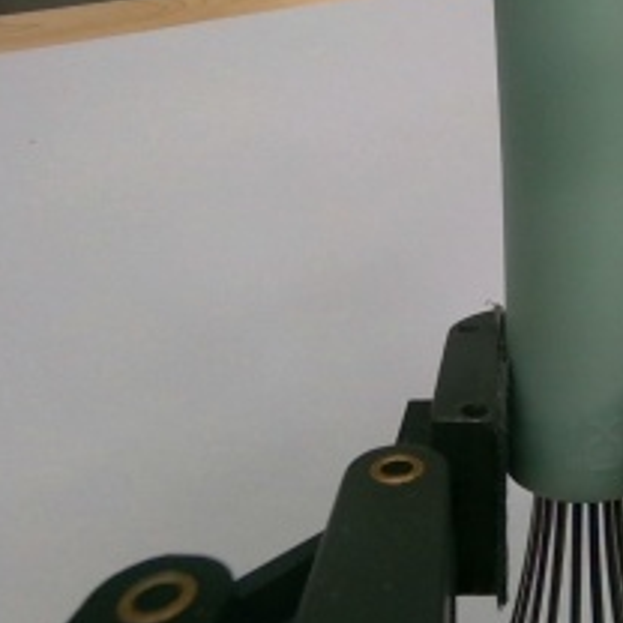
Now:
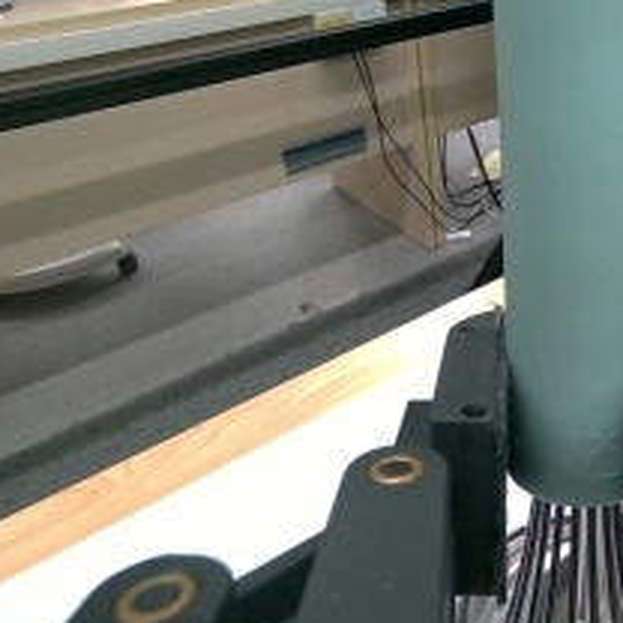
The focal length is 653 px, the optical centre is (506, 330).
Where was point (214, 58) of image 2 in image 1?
out of view
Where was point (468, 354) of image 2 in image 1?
on the gripper
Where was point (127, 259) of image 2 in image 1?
out of view
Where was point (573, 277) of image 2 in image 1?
moved
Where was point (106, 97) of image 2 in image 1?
out of view
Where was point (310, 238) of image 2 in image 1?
out of view
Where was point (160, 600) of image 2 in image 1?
on the gripper
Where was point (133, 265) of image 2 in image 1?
out of view
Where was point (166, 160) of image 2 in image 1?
out of view
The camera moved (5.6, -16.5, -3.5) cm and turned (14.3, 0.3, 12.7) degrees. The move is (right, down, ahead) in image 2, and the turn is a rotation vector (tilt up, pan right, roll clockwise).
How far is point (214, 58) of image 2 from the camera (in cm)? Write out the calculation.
Match in image 1: out of view, so can't triangulate
Depth by eye ~ 96.1 cm
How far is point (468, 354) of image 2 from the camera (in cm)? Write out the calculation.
Match in image 1: it moves with the camera, so can't triangulate
Depth by eye ~ 9.4 cm
